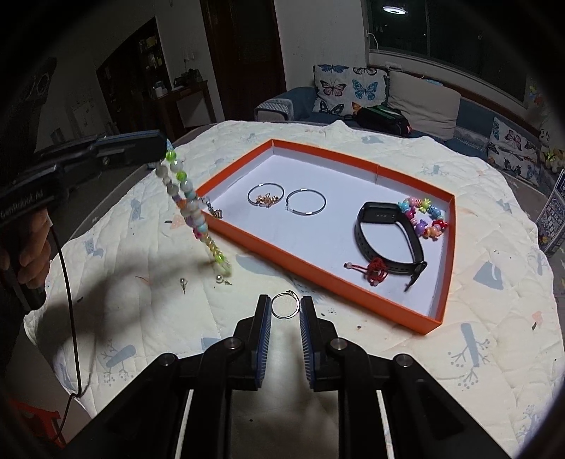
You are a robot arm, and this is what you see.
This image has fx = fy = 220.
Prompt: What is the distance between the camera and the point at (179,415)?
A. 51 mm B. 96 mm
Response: A

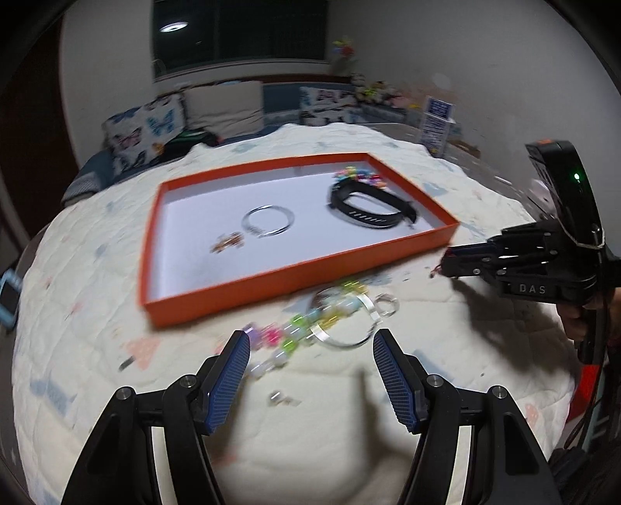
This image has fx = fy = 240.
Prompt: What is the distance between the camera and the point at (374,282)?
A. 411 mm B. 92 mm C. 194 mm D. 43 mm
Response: C

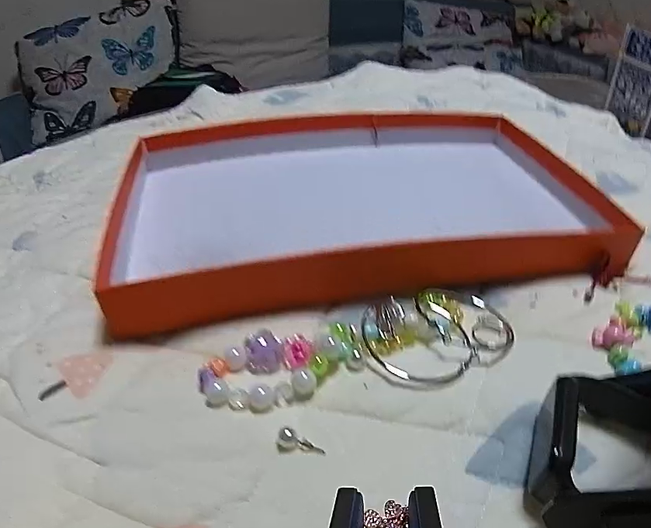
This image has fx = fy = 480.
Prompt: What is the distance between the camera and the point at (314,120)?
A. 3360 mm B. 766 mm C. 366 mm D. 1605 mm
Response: C

